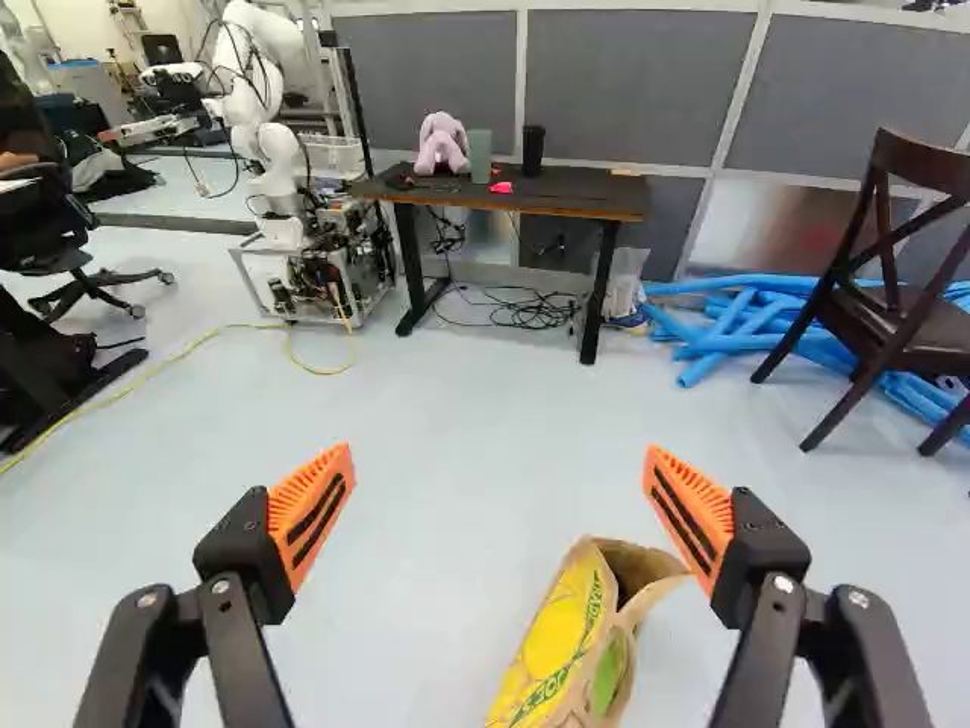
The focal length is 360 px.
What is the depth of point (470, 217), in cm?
189.5
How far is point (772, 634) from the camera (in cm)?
9.2
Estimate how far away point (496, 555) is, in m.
0.967
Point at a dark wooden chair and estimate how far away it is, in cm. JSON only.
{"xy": [896, 290], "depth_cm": 94.5}
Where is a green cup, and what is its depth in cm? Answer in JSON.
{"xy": [478, 158], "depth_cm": 134.0}
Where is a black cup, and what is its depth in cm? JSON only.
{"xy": [532, 149], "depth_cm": 141.1}
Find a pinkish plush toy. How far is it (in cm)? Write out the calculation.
Position in the image: (444, 146)
Edge pixels: (439, 111), (441, 162)
Span in the image = √((441 − 439)² + (162 − 111)²) = 51 px
Physical span ≈ 19.9 cm
Distance from the camera = focal length × physical span ÷ span in the image = 360 × 19.9 ÷ 51 = 140.5 cm
